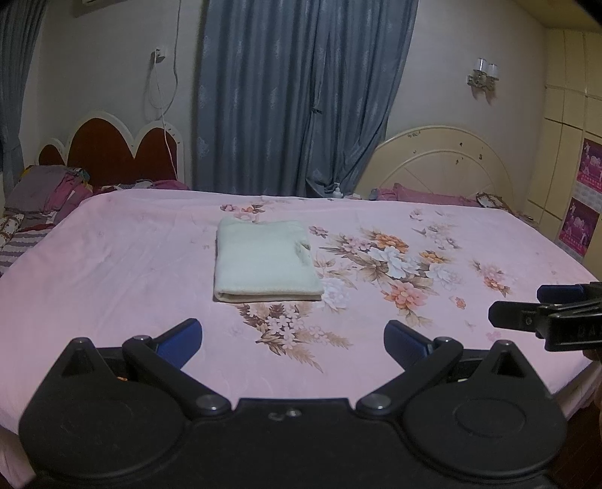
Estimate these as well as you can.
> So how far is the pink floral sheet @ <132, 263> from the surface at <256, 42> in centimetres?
173.0 centimeters
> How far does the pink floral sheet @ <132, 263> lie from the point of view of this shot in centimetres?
52.4 centimeters
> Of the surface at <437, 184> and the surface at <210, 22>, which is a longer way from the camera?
the surface at <437, 184>
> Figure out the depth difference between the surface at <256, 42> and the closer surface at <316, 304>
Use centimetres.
98.8 centimeters
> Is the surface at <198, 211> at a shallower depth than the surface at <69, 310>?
no
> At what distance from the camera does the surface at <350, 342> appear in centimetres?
40.0 centimeters
